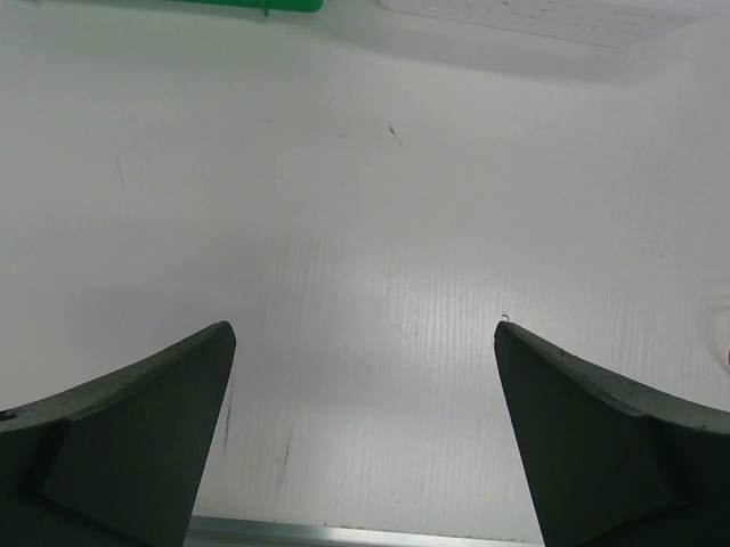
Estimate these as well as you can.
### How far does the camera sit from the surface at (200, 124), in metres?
approx. 0.305 metres

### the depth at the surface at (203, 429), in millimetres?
approx. 123 millimetres

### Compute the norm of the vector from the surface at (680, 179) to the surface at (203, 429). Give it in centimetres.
approx. 36.4 centimetres

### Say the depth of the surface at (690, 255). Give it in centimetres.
approx. 31.6 centimetres

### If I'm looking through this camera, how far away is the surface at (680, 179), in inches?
approx. 12.5 inches

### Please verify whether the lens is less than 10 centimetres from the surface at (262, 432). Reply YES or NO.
NO

